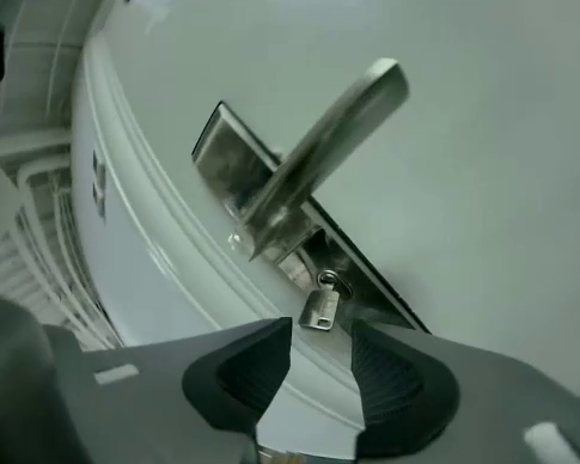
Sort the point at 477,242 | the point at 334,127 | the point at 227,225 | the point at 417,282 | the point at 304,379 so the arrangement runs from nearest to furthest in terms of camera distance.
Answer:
1. the point at 334,127
2. the point at 477,242
3. the point at 417,282
4. the point at 227,225
5. the point at 304,379

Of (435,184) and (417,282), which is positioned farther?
(417,282)

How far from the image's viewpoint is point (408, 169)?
0.347 ft

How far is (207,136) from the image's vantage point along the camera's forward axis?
16.5cm

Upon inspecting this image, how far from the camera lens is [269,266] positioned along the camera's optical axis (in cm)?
19.4

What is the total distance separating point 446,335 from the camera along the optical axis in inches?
5.02

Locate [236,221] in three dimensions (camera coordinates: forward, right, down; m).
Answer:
(0.194, -0.057, -0.011)

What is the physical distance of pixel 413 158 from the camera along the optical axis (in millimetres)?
102

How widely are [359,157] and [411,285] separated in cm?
11.7

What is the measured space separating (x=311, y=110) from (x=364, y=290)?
0.15 meters

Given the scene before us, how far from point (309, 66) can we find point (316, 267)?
164mm

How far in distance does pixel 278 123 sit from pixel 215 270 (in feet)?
0.60

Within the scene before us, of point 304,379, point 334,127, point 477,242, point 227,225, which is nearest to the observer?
point 334,127

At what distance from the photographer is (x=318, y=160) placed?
0.237 feet

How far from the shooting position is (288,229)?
14.7 cm

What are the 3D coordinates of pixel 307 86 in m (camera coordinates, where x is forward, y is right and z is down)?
(0.116, 0.009, -0.111)

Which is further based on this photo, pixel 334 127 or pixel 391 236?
pixel 391 236

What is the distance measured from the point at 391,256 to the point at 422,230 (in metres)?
0.03

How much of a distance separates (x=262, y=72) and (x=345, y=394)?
410 millimetres

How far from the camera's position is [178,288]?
253mm

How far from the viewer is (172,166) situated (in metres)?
0.22

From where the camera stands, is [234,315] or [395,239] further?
[234,315]

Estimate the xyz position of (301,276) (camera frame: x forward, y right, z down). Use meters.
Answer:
(0.164, 0.010, 0.041)
